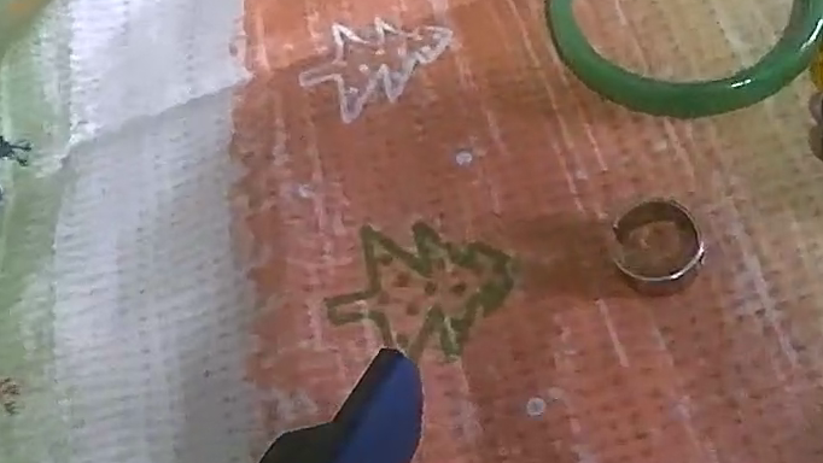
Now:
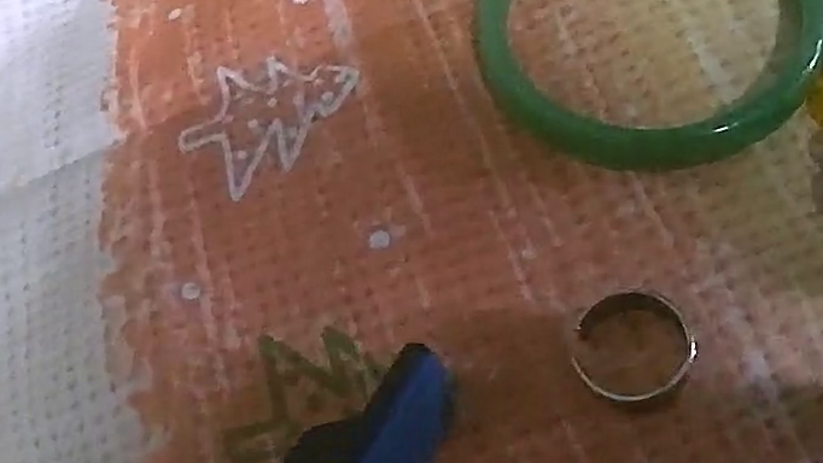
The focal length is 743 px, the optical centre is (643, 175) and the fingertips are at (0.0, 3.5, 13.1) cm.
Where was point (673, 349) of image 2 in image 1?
[688, 251]
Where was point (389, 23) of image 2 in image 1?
out of view
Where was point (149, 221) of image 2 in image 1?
[272, 139]
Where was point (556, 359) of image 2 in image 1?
[597, 254]
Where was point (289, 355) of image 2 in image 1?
[384, 242]
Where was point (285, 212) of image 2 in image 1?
[388, 135]
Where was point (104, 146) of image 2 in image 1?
[233, 83]
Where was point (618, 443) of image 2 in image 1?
[639, 319]
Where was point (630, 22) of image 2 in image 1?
[671, 2]
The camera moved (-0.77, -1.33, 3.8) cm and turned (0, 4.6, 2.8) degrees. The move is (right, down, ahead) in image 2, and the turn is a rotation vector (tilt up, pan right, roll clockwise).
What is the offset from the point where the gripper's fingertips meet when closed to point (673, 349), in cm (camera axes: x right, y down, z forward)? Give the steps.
In image 1: (688, 251)
Lens distortion: small
Without the rotation = (688, 251) rotated by (0, -4.6, -2.8) degrees = (632, 250)
Disparity in y = 250 - 349 = -99 px
Pixels from centre = 250 - 175 = 75 px
Depth = (focal length * move down - pixels from centre * move ahead) / disparity = (743 * (-1.33) - 75 * 3.8) / (-99) = (-988.19 - 285) / (-99) = -1273.19 / (-99) = 12.9 cm
Right of the camera = (x - centre x) * depth / focal length = (673 - 643) * 12.9 / 743 = 0.5 cm
Down from the camera = (y - centre y) * depth / focal length = (349 - 175) * 12.9 / 743 = 3.0 cm
From the fingertips = (right, down, depth) - fingertips = (0.5, 3.0, 12.9) - (0.0, 3.5, 13.1) = (0.5, -0.5, -0.2) cm
Would closing now pinch that exact spot? yes
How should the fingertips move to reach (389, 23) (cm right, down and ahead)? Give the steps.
In image 1: out of view, so can't triangulate
Depth by eye ≈ 15.3 cm
Right of the camera ≈ -5.5 cm
Down from the camera ≈ -3.3 cm
From the fingertips = (right, down, depth) - fingertips = (-5.5, -3.3, 15.3) - (0.0, 3.5, 13.1) = (-5.5, -6.8, 2.2) cm
Would closing now pinch that exact spot? no
